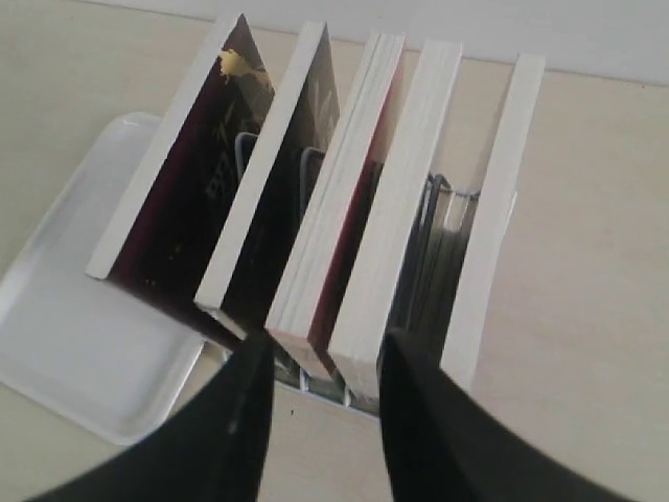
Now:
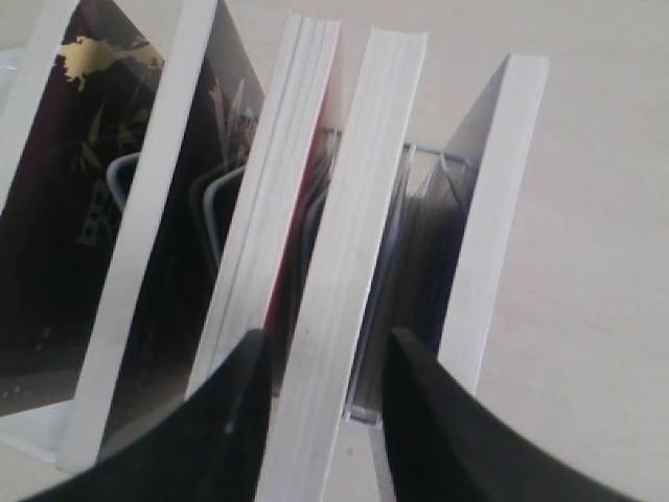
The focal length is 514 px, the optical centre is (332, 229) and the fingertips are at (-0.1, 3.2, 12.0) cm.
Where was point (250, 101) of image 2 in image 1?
[332, 110]
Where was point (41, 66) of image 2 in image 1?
[207, 60]
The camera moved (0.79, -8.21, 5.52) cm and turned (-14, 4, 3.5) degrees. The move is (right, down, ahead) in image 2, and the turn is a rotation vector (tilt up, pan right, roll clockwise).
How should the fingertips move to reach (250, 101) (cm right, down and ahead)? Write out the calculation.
Match in image 1: (332, 110)
Lens distortion: small
Without the rotation = (332, 110) rotated by (14, -4, -3.5) degrees = (282, -32)
Disparity in y = -32 − 101 = -133 px
Pixels from centre = -32 − 229 = -261 px
Depth = (focal length × move down − pixels from centre × move ahead) / disparity = (514 × (-8.21) − (-261) × 5.52) / (-133) = (-4219.94 − (-1440.72)) / (-133) = -2779.22 / (-133) = 20.9 cm
Right of the camera = (x − centre x) × depth / focal length = (250 − 332) × 20.9 / 514 = -3.3 cm
Down from the camera = (y − centre y) × depth / focal length = (101 − 229) × 20.9 / 514 = -5.2 cm
Offset = (right, down, depth) − fingertips = (-3.3, -5.2, 20.9) − (-0.1, 3.2, 12.0) = (-3.2, -8.4, 8.9) cm
Between the fingers? no
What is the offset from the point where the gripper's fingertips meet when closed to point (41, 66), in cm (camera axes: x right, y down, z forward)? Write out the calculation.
Match in image 1: (207, 60)
Lens distortion: small
Without the rotation = (207, 60) rotated by (14, -4, -3.5) degrees = (134, -90)
Disparity in y = -90 − 66 = -156 px
Pixels from centre = -90 − 229 = -319 px
Depth = (focal length × move down − pixels from centre × move ahead) / disparity = (514 × (-8.21) − (-319) × 5.52) / (-156) = (-4219.94 − (-1760.88)) / (-156) = -2459.06 / (-156) = 15.8 cm
Right of the camera ≈ -8.8 cm
Down from the camera ≈ -4.9 cm
Offset = (right, down, depth) − fingertips = (-8.8, -4.9, 15.8) − (-0.1, 3.2, 12.0) = (-8.7, -8.1, 3.8) cm
Between the fingers? no
